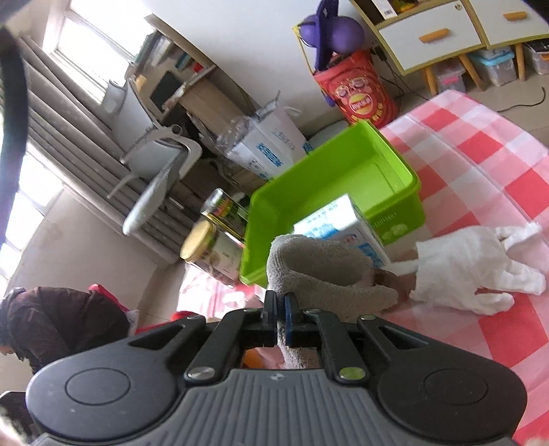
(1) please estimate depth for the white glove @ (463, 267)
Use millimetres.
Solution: around 165 millimetres
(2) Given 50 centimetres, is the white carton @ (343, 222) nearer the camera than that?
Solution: yes
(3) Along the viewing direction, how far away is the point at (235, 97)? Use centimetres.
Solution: around 134.2 centimetres
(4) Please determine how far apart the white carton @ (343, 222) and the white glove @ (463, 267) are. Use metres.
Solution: around 0.110 metres
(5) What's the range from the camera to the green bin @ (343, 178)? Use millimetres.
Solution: around 417 millimetres
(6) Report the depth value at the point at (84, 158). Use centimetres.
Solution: around 123.6 centimetres
